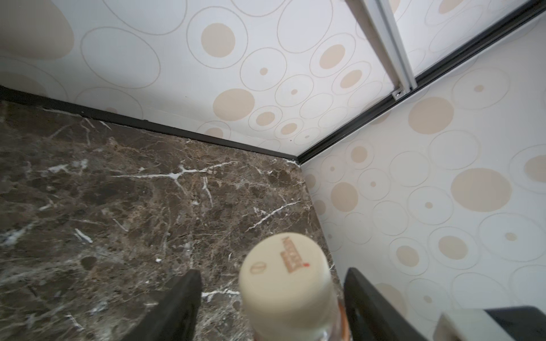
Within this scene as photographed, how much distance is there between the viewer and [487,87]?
1.617 ft

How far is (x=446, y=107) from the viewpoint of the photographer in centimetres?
54.5

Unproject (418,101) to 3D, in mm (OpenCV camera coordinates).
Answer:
(455, -199, 589)

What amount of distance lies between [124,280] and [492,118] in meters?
0.85

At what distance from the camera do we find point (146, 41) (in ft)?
0.99

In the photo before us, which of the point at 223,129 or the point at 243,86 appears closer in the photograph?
the point at 243,86

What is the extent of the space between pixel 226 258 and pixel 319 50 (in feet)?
1.48

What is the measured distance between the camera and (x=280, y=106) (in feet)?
1.74

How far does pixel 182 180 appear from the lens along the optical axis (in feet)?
1.31

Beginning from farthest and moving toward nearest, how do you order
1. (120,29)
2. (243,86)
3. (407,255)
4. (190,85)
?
(407,255) → (243,86) → (190,85) → (120,29)

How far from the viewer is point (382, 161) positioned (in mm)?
645

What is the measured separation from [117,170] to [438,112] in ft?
2.63

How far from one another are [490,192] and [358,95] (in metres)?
0.40

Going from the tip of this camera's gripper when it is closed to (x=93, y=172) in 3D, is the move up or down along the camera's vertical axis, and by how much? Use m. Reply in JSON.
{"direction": "up", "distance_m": 0.049}

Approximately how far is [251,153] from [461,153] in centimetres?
58.3

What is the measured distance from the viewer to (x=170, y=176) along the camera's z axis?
1.266 ft

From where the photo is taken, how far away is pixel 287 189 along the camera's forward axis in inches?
25.55

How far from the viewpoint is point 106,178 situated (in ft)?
1.02

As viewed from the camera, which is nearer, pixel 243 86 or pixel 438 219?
pixel 243 86

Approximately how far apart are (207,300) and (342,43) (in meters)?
0.54

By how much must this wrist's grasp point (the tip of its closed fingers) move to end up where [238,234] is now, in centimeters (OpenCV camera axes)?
(-7.5, 8.7, 34.4)

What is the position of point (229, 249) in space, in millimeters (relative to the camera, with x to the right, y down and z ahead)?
(-90, 157, 407)

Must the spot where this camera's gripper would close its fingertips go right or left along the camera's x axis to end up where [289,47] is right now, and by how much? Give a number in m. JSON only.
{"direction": "right", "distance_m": 0.038}

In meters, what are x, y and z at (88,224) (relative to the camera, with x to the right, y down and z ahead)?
(-0.261, 0.073, 0.273)

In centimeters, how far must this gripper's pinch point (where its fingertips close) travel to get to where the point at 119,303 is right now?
29.0

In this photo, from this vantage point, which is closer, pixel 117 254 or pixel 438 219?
pixel 117 254

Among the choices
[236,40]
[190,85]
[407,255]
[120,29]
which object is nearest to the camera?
[120,29]
